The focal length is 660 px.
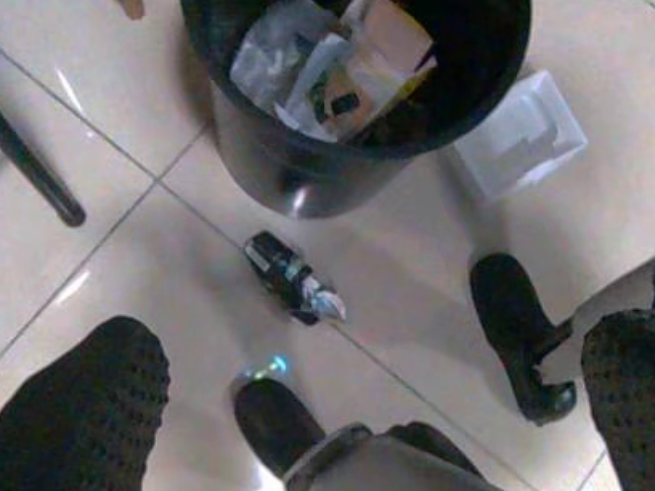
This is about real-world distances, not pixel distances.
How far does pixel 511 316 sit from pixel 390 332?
12.1 centimetres

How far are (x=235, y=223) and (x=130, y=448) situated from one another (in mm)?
576

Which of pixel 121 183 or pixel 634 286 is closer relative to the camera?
pixel 634 286

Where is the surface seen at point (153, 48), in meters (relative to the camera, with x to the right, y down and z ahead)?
(-0.175, -0.196, 0.667)

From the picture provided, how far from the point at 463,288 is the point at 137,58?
0.40m

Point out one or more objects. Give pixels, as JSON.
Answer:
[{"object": "clear plastic tray", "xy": [520, 133]}]

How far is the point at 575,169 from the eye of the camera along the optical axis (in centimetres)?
71.9

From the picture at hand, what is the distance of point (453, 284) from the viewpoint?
680mm

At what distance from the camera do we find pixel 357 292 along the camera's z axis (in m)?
0.66

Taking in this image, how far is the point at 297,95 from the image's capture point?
58.4cm

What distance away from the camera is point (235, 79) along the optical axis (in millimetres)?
602

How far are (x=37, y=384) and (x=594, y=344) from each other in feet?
0.25

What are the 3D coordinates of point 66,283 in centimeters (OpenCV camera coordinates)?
(-24.8, 3.6, 61.5)

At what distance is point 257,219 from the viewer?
658 millimetres

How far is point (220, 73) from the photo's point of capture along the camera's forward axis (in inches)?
17.28

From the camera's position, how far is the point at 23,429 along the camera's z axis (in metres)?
0.07

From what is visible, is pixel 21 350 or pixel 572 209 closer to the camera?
pixel 21 350
